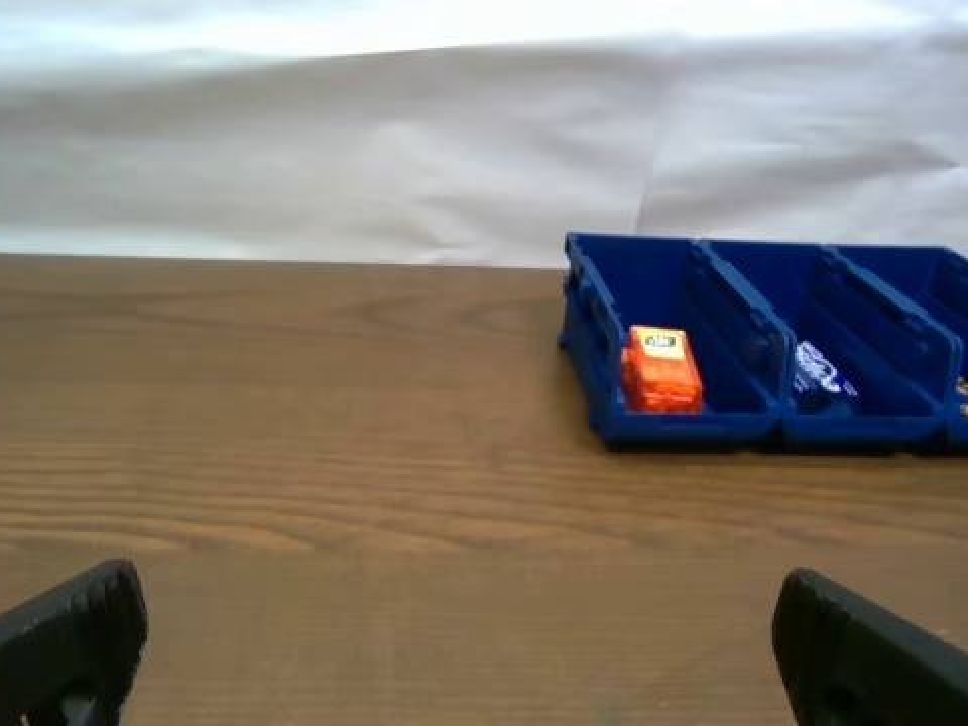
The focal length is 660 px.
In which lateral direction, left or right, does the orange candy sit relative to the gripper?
right

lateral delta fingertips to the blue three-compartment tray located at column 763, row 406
right 16.5 centimeters

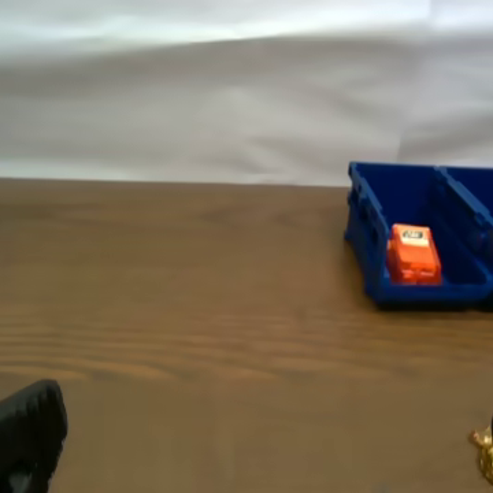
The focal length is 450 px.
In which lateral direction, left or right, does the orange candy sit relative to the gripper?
right

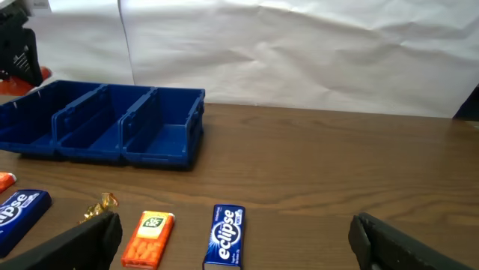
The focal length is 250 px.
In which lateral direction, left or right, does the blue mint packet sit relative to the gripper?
left

